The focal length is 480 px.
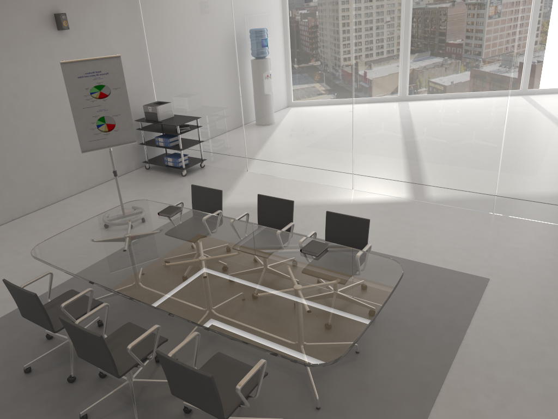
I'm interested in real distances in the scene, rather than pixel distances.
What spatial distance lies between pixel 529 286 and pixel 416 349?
1476 millimetres

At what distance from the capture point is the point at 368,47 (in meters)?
5.99

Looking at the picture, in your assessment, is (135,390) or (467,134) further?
(467,134)

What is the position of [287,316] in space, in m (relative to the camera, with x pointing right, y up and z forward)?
(0.05, -0.70, 3.14)

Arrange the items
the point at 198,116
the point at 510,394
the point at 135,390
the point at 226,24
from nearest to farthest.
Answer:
the point at 510,394, the point at 135,390, the point at 226,24, the point at 198,116

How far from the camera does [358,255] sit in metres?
3.79

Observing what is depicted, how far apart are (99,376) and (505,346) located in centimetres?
319

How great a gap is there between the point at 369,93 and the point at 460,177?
155cm

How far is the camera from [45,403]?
140 inches

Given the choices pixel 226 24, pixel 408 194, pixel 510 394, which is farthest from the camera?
pixel 226 24

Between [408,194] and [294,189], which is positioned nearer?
[408,194]

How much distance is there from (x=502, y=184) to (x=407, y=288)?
2.12 meters

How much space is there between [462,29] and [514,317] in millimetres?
3152

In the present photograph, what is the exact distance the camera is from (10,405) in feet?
11.6

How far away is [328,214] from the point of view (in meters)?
4.38

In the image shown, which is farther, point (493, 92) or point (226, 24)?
point (226, 24)

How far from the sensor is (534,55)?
5.06 meters

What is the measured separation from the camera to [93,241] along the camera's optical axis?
4.31 m

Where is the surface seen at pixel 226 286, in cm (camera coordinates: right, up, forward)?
(-38, -56, 350)

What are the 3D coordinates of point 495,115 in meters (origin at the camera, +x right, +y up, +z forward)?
(2.46, 1.07, 5.49)

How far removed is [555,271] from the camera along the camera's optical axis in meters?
4.70

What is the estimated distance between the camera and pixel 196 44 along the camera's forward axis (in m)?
7.45

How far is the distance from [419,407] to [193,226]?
7.93 feet
